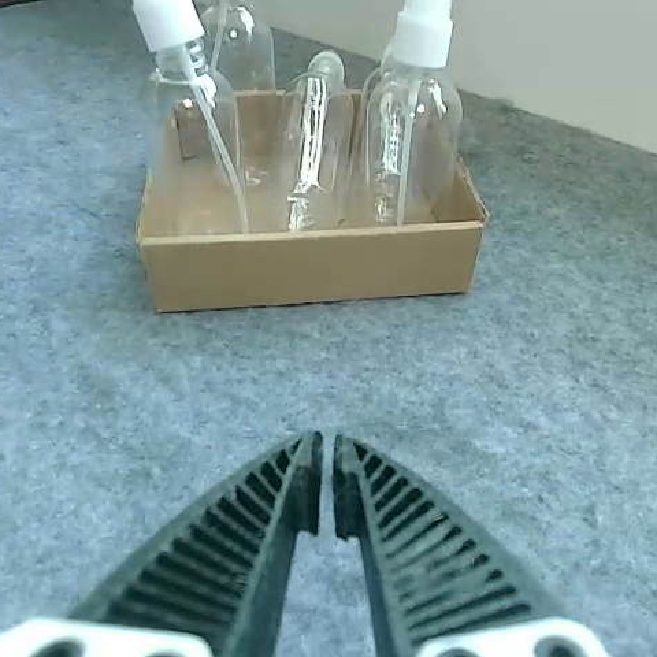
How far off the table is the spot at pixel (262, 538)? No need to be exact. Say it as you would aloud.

four inches

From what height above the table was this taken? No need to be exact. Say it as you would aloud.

eight inches

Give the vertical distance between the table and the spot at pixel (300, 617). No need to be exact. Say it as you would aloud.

zero inches

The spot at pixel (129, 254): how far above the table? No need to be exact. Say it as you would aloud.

zero inches

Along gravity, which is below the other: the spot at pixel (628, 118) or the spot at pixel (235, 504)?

the spot at pixel (628, 118)

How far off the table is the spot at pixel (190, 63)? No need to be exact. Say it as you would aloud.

four inches

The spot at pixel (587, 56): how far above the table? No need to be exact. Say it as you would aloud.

two inches

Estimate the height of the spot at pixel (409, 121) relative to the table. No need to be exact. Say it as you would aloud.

three inches

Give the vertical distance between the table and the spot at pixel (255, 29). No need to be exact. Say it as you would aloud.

three inches

